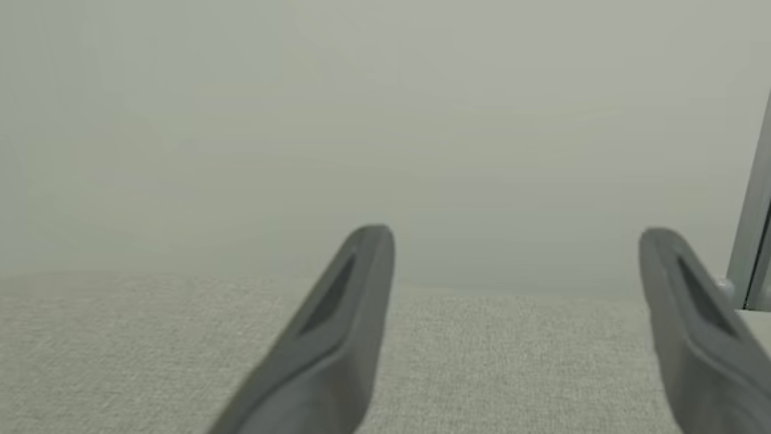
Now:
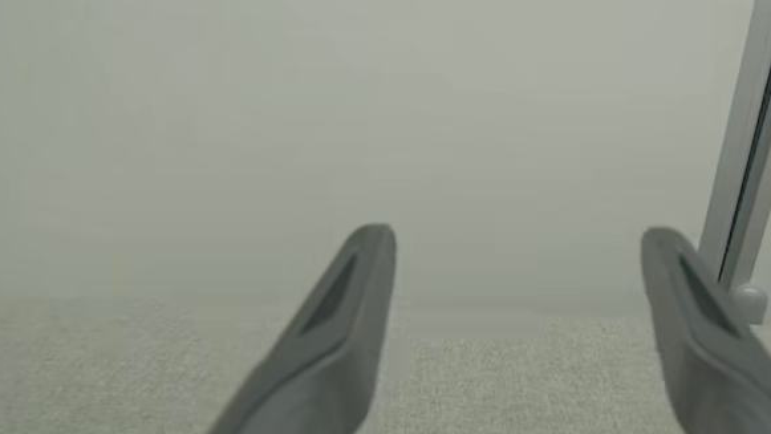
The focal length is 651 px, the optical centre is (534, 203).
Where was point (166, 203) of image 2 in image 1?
[257, 195]
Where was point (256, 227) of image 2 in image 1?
[334, 218]
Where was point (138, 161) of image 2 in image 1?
[235, 157]
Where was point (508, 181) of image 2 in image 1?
[558, 181]
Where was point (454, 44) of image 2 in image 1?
[512, 58]
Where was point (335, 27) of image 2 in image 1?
[408, 42]
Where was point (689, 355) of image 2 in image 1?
on the gripper
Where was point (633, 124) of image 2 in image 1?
[672, 131]
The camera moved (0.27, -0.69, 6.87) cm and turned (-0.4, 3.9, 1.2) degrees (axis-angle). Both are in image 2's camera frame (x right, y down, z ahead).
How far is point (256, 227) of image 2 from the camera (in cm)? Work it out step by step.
Match in image 1: (334, 218)
Lens distortion: small
Without the rotation = (334, 218) rotated by (0.4, -3.9, -1.2) degrees = (285, 219)
Shift in x = 285 − 256 = 29 px
Pixels from centre = 285 − 534 = -249 px
Depth = (focal length × move right − pixels from centre × move ahead) / shift = (651 × 0.27 − (-249) × 6.87) / 29 = (175.77 − (-1710.63)) / 29 = 1886.4 / 29 = 65.0 cm
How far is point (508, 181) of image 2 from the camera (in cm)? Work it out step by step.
Match in image 1: (558, 181)
Lens distortion: small
Without the rotation = (558, 181) rotated by (0.4, -3.9, -1.2) degrees = (513, 176)
Shift in x = 513 − 508 = 5 px, too small to triangulate
Estimated depth ≈ 63.3 cm
